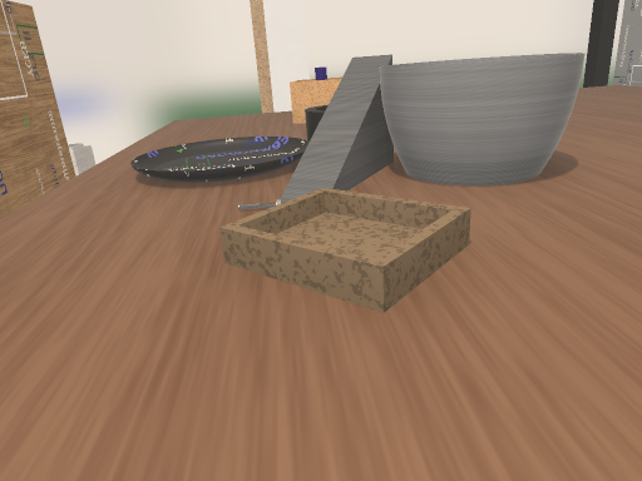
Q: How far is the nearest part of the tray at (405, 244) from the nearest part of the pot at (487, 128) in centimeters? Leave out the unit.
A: 10.1
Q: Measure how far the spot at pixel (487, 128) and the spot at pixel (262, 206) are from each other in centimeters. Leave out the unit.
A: 17.5
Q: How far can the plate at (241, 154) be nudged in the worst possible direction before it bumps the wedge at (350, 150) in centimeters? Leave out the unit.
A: 3.7
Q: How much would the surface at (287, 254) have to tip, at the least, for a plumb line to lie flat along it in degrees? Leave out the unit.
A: 0
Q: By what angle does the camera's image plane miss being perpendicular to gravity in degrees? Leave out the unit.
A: 69
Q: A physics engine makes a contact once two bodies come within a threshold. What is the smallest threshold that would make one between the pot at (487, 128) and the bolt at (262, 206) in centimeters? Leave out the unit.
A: 11.8
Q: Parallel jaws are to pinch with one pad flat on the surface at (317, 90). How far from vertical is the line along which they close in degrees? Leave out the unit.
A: 90
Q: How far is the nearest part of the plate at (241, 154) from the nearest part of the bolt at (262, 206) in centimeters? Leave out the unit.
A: 8.2
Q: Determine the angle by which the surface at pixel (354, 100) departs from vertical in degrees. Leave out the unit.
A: 57
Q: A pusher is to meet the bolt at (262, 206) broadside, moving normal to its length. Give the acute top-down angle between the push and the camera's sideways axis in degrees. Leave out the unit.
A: 88
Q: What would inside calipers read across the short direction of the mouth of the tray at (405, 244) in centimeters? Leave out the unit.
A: 7.6
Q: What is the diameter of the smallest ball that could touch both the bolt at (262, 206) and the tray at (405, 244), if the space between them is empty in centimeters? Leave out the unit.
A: 4.3
